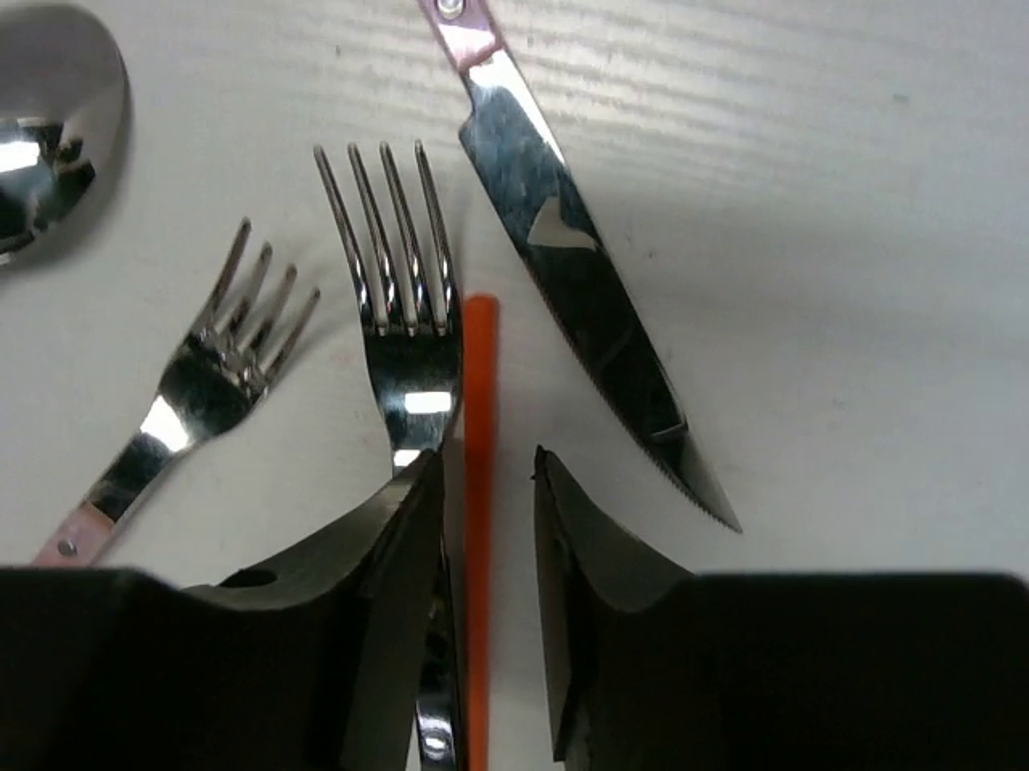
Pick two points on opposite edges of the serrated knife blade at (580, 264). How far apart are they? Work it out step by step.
Actual span ≈ 1.7 cm
Edge pixels: (537, 286), (606, 252)
Span in the image = √((606 - 537)² + (286 - 252)²) = 77 px
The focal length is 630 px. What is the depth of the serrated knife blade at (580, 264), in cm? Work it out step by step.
Depth = focal length × actual span / span in the image = 630 × 1.7 / 77 = 13.9 cm
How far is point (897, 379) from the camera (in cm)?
14.2
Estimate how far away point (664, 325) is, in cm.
14.3
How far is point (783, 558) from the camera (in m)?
0.16
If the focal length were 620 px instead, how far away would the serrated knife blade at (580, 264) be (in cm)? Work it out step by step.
Depth = focal length × actual span / span in the image = 620 × 1.7 / 77 = 13.7 cm
